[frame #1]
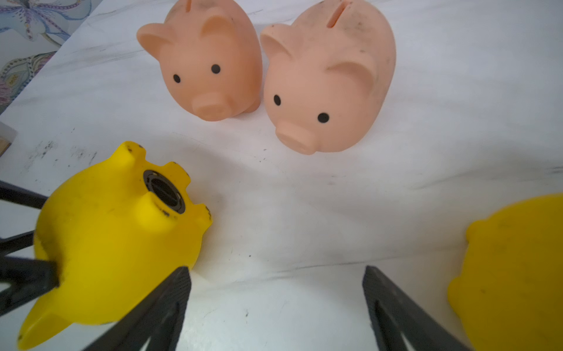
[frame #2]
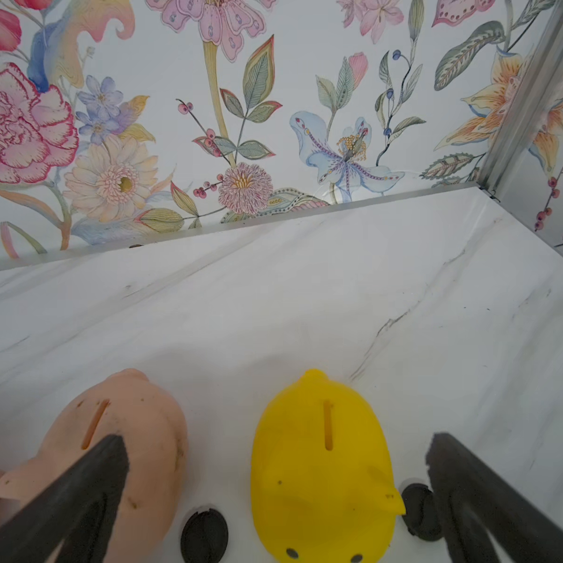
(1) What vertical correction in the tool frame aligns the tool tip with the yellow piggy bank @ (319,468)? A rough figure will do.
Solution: 9 cm down
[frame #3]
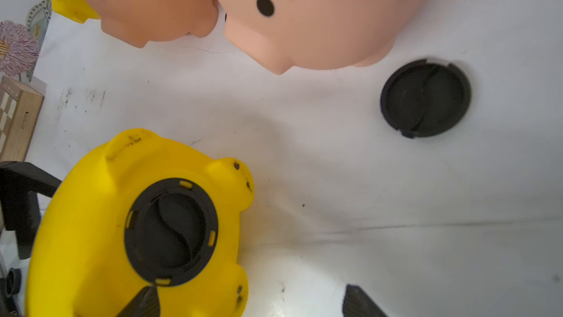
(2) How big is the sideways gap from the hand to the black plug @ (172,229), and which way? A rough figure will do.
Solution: 4 cm to the left
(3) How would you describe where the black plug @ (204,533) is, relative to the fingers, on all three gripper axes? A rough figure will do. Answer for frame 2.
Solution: 6 cm to the left, 19 cm down and 7 cm forward
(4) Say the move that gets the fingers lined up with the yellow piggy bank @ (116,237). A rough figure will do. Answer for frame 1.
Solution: 10 cm to the left and 0 cm up
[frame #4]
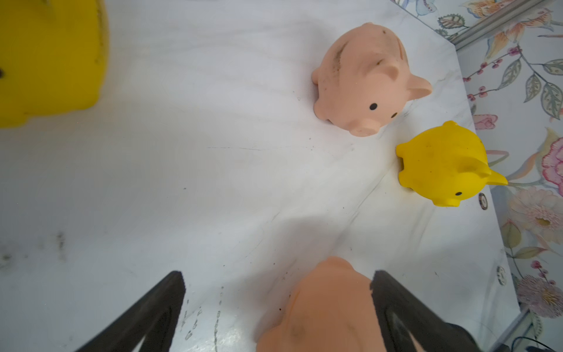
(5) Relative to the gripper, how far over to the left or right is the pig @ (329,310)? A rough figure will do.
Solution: 4 cm to the right
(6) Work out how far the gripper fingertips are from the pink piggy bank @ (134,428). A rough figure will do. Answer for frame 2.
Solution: ~15 cm
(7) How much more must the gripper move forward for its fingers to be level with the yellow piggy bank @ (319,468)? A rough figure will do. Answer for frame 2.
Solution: ~5 cm
